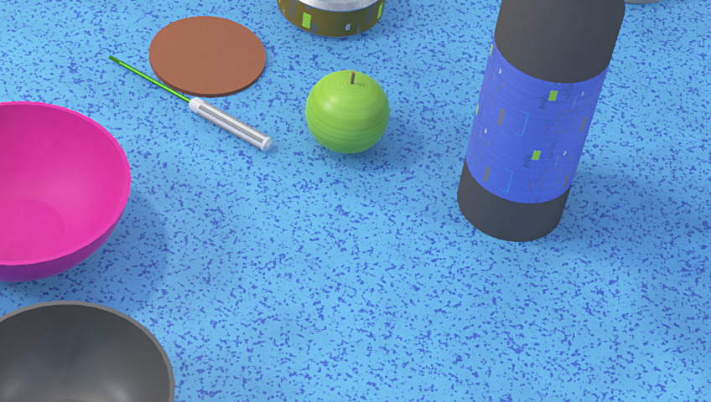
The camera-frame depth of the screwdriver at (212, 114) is 109 cm.
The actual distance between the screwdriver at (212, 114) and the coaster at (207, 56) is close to 7 cm.
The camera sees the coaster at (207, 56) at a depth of 114 cm.
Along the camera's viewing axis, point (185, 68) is 113 cm out.
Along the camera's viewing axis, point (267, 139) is 108 cm out.
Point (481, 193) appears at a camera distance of 103 cm.
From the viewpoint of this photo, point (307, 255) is 102 cm away.
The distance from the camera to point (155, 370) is 90 cm.
